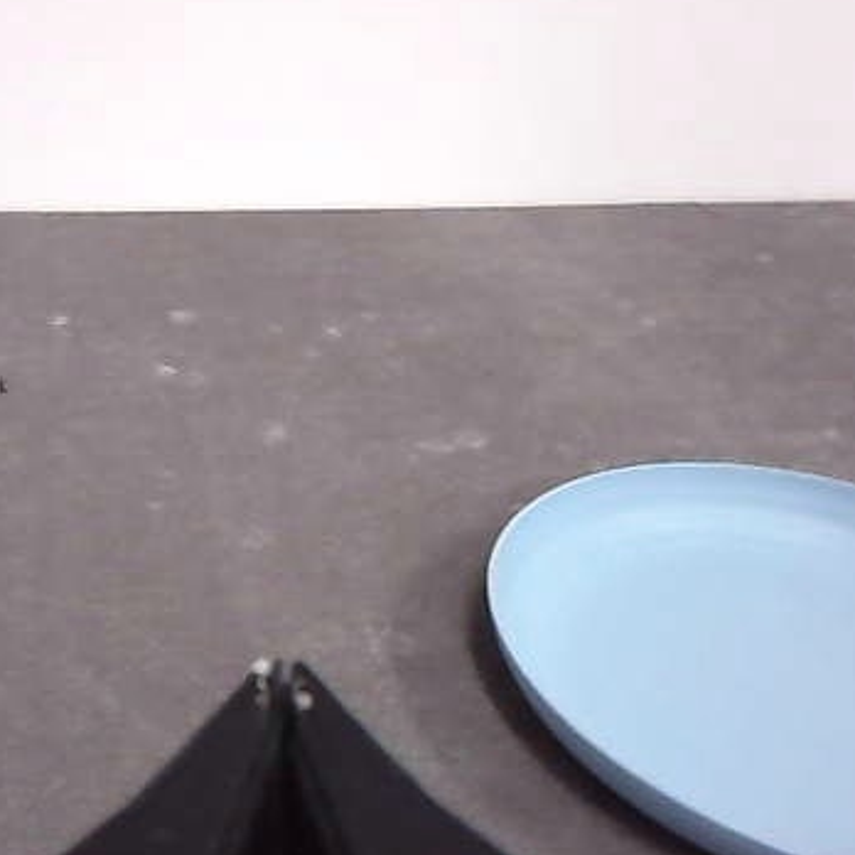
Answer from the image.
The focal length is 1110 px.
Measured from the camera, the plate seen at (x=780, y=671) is 34.9 cm away.
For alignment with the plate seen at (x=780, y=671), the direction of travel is right.
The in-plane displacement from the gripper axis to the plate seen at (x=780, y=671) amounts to 15.5 cm right and 10.8 cm down.
